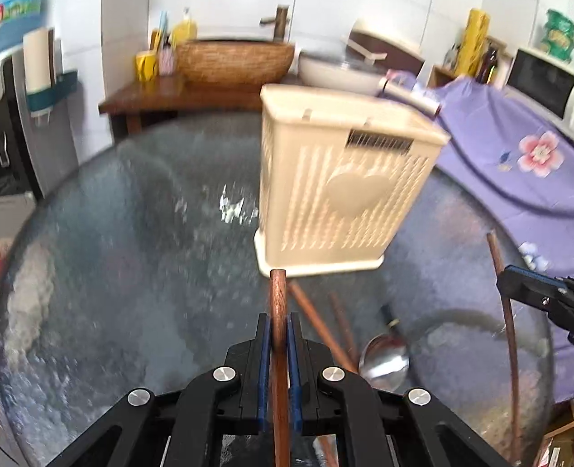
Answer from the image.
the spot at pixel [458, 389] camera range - 19.2 centimetres
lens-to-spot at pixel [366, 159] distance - 18.9 centimetres
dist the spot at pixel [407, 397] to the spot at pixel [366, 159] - 16.1 centimetres
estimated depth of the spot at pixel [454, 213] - 40.8 centimetres
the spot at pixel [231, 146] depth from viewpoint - 45.4 centimetres
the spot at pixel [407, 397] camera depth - 6.4 centimetres
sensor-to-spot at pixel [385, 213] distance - 23.7 centimetres
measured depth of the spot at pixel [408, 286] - 27.9 centimetres
